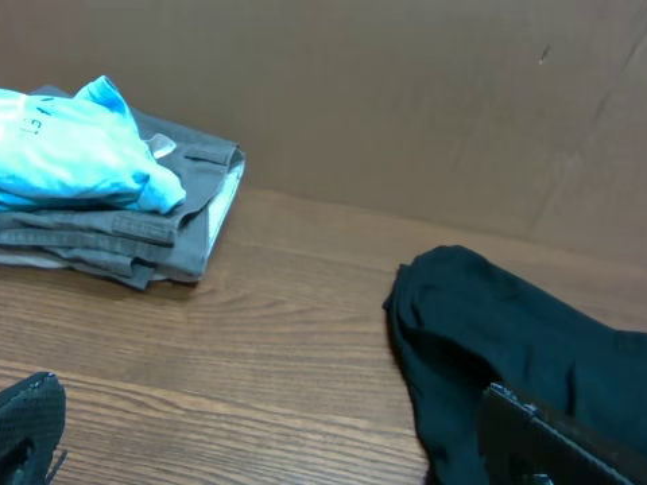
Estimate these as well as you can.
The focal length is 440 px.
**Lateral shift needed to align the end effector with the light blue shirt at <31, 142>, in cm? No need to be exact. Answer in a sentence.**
To be in line with the light blue shirt at <31, 142>, the fingertips should slide 19 centimetres to the left.

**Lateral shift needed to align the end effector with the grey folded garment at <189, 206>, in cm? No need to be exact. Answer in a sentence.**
To be in line with the grey folded garment at <189, 206>, the fingertips should slide 7 centimetres to the left.

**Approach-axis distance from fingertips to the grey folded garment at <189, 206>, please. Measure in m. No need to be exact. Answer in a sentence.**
Looking down the gripper's axis, the fingertips are behind the grey folded garment at <189, 206> by 0.28 metres.

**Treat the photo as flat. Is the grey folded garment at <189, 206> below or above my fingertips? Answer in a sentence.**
The grey folded garment at <189, 206> appears above the fingertips in the photo.

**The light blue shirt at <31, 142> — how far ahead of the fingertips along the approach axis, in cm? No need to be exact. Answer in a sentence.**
The gripper's remaining advance to be level with the light blue shirt at <31, 142> is 27 centimetres.

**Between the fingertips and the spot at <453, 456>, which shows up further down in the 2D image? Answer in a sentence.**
In the 2D image, the spot at <453, 456> appears further down.

